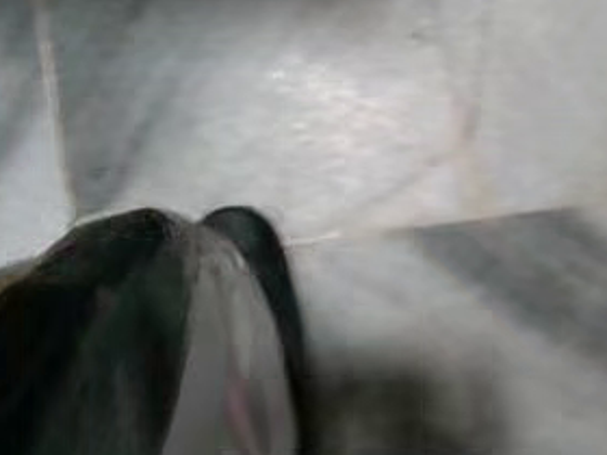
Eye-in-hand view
Looking at this photo, would you say the point at 491,352 is nearer to the camera than the point at 105,269? True or false?
False

So is the point at 3,217 further from the camera than 100 centimetres, would you say? True or false?
False

What's the depth to the point at 380,161, in cm? Roughly is fine.
61

Estimate the camera's range to the point at 575,48. (in cm) Roughly is fine.
60

